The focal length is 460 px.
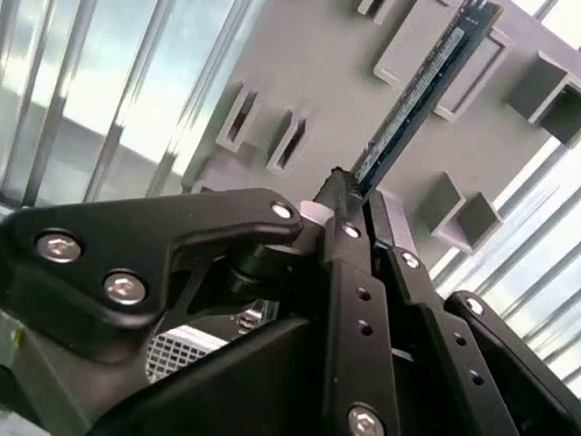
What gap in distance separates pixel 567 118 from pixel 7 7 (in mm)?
351

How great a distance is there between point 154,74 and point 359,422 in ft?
0.945

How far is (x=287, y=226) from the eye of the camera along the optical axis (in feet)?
0.366

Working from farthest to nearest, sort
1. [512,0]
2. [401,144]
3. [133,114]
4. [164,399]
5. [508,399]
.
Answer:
[133,114], [512,0], [401,144], [508,399], [164,399]

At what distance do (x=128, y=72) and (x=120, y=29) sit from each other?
2.6cm

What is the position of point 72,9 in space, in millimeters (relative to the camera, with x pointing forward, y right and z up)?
(288, -131, 126)

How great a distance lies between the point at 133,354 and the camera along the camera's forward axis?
0.074 metres

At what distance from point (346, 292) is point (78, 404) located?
50 millimetres

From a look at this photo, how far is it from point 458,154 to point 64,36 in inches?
10.57

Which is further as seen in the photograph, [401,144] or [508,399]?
[401,144]

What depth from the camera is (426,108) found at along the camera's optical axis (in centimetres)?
13.7

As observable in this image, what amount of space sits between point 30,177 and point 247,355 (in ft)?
1.090

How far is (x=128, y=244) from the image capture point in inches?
3.24

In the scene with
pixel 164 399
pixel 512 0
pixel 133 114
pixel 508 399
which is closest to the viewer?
pixel 164 399

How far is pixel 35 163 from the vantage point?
344 mm

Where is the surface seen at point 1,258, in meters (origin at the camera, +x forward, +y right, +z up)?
(0.072, -0.044, -0.006)

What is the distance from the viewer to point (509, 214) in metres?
0.351

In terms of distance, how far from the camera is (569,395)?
0.093 meters

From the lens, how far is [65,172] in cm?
34.7

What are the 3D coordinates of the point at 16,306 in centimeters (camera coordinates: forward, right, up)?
(7.3, -4.3, -1.4)

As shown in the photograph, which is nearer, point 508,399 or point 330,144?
point 508,399

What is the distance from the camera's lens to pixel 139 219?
90 millimetres

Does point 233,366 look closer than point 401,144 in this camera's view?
Yes
